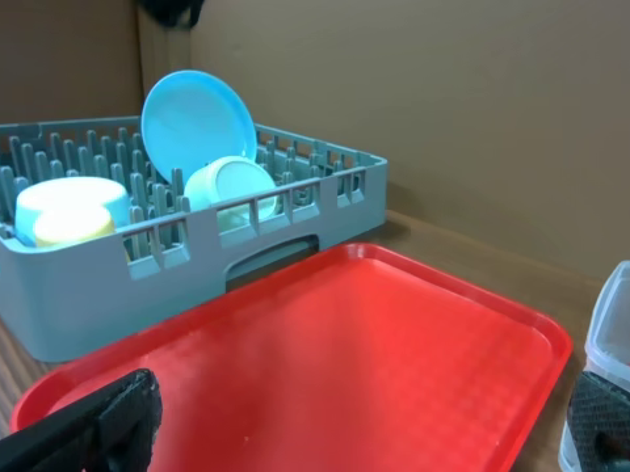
- What is the projected distance from the fingertips to the red tray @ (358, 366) along the approach direction in centimetres?
- 22.2 cm
- lateral offset of the red tray from the gripper fingers in centimetres?
- 0.7 cm to the left
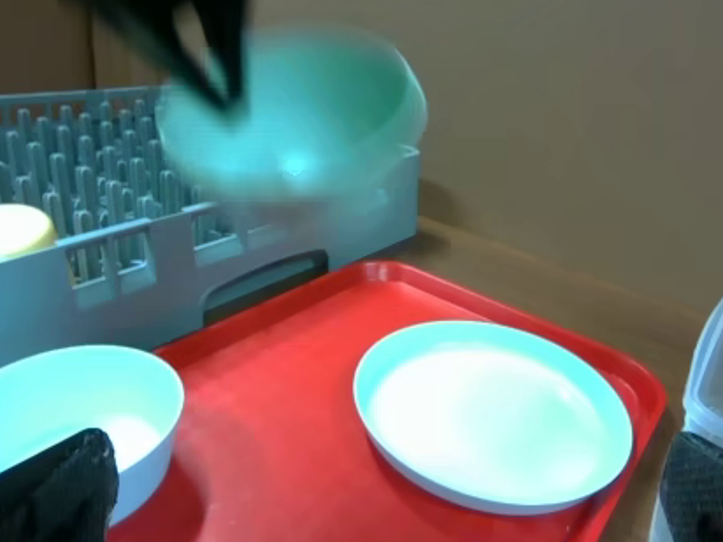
- What is the projected distance from the fingertips to the red tray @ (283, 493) along the approach direction in centimetres?
- 16.0 cm
- lateral offset of the bowl @ (107, 388) from the gripper fingers in centimetres?
- 17.2 cm to the left
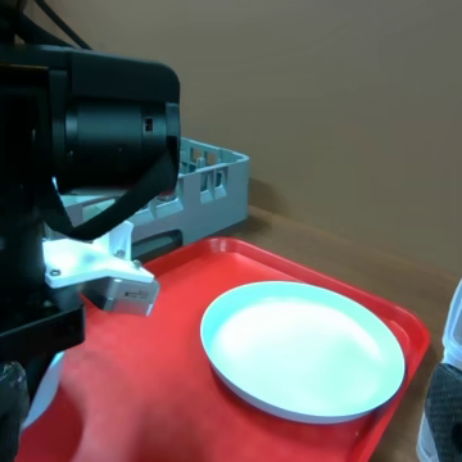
- What is the projected distance from the fingertips to the plate @ (303, 352) along the approach direction in centimetres?
- 23.5 cm
- lateral offset of the plate @ (303, 352) from the gripper fingers in centimetres?
- 7.0 cm to the right
